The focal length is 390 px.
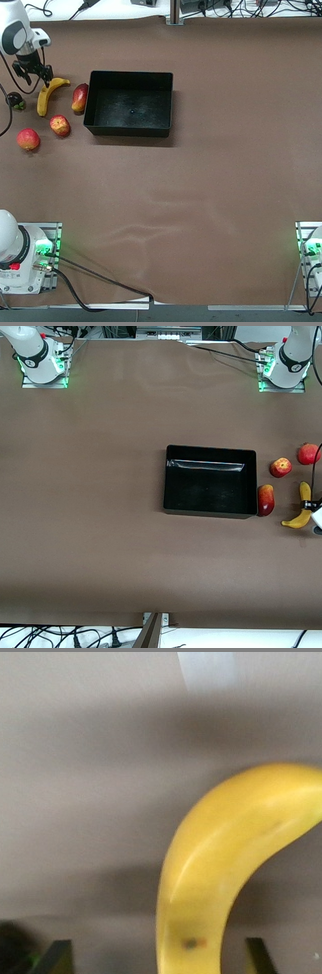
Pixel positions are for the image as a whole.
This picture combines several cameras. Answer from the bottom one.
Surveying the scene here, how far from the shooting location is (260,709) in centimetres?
17.8

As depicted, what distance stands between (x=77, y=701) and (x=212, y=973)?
0.146 metres

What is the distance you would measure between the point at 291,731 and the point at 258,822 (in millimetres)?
49

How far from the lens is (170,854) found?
186 mm

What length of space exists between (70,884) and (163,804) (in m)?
0.072

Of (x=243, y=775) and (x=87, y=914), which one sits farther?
(x=87, y=914)

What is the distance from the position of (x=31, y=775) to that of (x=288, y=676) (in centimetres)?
13.4

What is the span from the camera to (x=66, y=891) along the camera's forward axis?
225 mm

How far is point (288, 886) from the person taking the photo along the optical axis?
0.206 meters

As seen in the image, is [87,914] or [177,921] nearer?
[177,921]

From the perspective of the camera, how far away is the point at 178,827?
0.194 metres

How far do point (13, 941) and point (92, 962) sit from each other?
47 mm

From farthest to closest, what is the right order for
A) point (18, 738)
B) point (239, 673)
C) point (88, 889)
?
point (88, 889)
point (18, 738)
point (239, 673)

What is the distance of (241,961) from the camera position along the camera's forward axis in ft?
0.742

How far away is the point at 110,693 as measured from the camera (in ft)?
0.607

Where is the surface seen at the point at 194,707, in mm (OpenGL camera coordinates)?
(16, 49, -182)

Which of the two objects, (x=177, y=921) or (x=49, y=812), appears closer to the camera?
(x=177, y=921)

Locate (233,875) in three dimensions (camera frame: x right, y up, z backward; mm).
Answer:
(32, -27, -171)

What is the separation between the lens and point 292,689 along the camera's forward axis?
6.84 inches

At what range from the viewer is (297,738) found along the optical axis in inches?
7.11

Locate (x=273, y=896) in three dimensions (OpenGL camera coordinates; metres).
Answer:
(0.061, -0.045, -0.209)

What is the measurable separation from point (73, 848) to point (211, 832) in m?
0.083

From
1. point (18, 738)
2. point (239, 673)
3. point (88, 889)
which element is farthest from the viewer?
point (88, 889)
